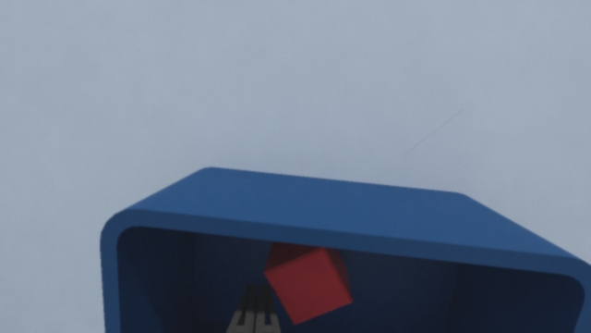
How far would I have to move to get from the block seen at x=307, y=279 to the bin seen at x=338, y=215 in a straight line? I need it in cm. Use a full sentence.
The straight-line distance between the block seen at x=307, y=279 and the bin seen at x=338, y=215 is 4.2 centimeters.
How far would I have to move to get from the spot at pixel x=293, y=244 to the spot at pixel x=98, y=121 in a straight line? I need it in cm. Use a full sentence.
The straight-line distance between the spot at pixel x=293, y=244 and the spot at pixel x=98, y=121 is 11.7 centimeters.
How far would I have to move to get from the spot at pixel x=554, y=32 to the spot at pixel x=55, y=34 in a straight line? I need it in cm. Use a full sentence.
The straight-line distance between the spot at pixel x=554, y=32 and the spot at pixel x=55, y=34 is 23.1 centimeters.
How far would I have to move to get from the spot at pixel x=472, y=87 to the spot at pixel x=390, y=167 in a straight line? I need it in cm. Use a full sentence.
The straight-line distance between the spot at pixel x=472, y=87 and the spot at pixel x=390, y=167 is 5.2 centimeters.
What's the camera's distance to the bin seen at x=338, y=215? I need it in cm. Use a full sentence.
Measured from the camera, the bin seen at x=338, y=215 is 9.1 centimeters away.
